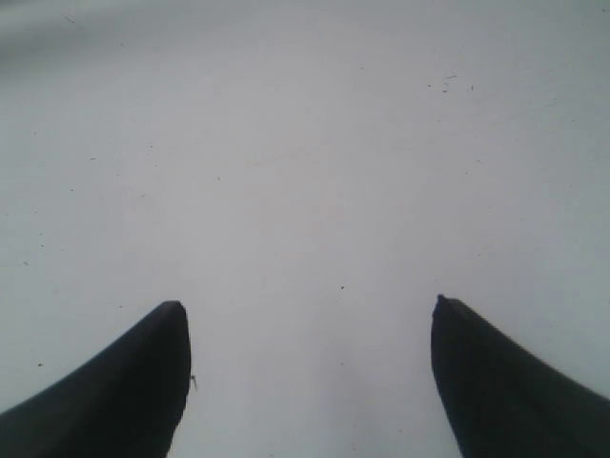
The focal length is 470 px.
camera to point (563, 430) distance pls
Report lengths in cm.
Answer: 6.4
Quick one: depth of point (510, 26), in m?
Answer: 0.422
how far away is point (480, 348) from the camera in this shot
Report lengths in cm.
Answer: 9.0
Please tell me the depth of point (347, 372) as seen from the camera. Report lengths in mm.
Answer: 223
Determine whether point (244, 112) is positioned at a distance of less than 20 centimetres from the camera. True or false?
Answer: false
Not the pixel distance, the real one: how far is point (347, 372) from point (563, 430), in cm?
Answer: 16.7
